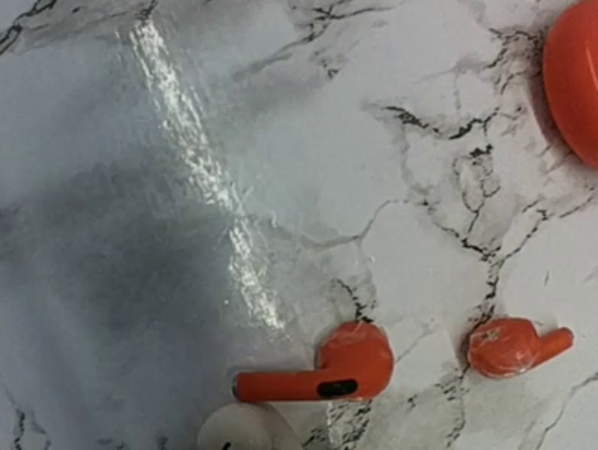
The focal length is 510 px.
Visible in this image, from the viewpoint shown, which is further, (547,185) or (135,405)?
(547,185)

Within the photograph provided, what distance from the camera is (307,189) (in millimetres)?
109

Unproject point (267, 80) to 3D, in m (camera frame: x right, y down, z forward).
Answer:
(-0.007, -0.032, 0.108)

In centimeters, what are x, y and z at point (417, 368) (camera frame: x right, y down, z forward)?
(2.8, 3.3, 11.2)

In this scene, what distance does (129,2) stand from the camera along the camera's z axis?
102mm

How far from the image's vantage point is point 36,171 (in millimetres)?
97

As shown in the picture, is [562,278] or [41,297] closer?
[41,297]

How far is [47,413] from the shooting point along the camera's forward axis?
0.095 metres

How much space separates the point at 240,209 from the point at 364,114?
0.035 meters

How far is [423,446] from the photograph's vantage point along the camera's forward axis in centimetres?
11.2

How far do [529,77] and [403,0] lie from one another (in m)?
0.040

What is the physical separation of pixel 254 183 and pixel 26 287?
0.054 meters

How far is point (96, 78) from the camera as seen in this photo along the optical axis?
3.94 inches

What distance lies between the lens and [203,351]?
102 millimetres

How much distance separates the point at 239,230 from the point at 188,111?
0.027 m

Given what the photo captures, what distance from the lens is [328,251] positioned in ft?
0.357

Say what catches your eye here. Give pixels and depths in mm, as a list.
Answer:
- stem (327,369): 98 mm
- loose white earbud (252,443): 98 mm
